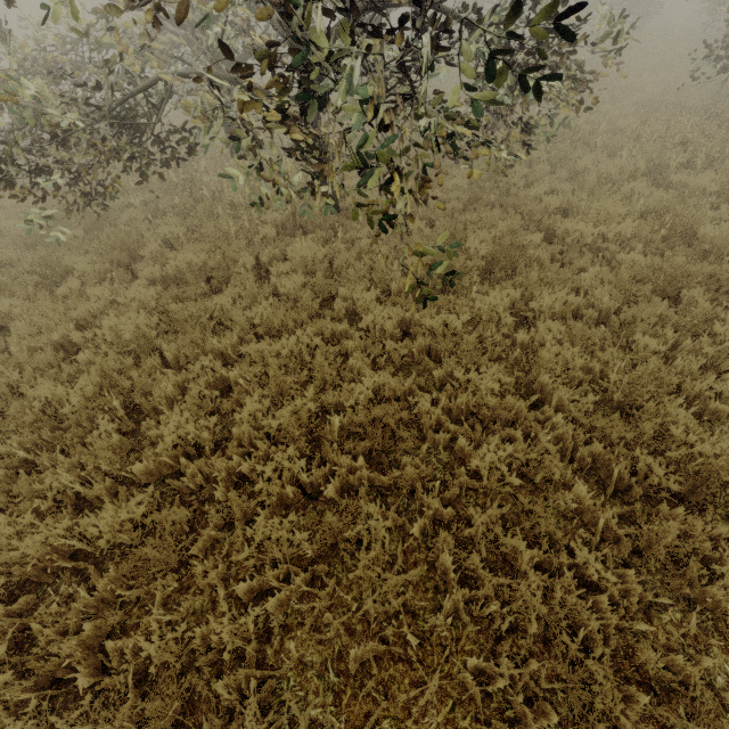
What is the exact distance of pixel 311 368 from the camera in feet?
16.5

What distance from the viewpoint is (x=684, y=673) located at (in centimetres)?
256

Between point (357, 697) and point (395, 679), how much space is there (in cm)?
31

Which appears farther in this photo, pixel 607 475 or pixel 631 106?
pixel 631 106

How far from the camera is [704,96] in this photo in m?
12.9

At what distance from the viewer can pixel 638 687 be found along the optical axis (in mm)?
2664

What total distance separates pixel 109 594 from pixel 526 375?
5.11m

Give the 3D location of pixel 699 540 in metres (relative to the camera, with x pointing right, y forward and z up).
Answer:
(2.88, 3.12, -1.51)

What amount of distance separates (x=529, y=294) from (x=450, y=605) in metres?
4.44

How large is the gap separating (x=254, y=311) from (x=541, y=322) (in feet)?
13.9

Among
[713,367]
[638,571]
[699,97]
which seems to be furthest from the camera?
[699,97]

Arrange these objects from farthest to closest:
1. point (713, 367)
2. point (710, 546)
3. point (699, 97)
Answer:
point (699, 97) > point (713, 367) > point (710, 546)

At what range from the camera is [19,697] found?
264 cm

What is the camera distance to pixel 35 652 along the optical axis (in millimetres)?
2887

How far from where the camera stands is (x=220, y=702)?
109 inches

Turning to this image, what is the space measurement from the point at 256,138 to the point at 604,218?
6293mm

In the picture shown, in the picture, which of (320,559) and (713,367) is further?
(713,367)

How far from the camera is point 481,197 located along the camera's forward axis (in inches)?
359

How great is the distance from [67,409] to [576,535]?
567 cm

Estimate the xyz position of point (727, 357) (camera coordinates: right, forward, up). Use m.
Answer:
(4.70, 4.72, 0.10)

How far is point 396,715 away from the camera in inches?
104

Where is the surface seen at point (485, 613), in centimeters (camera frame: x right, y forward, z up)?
(98, 295, -201)
